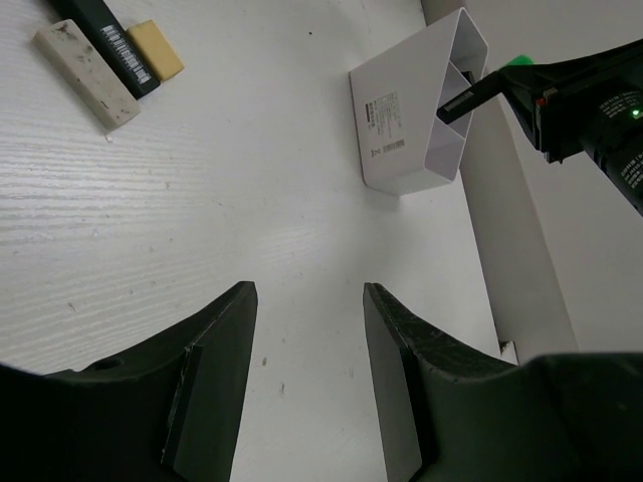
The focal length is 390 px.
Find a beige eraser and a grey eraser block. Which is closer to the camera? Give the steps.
Beige eraser: pixel (162, 57), depth ~ 24.1 cm
Grey eraser block: pixel (61, 42), depth ~ 19.6 cm
Compare the depths: 19.6 < 24.1
Answer: grey eraser block
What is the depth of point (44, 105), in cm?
19.5
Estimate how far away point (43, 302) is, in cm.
18.0
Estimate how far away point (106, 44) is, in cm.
21.3
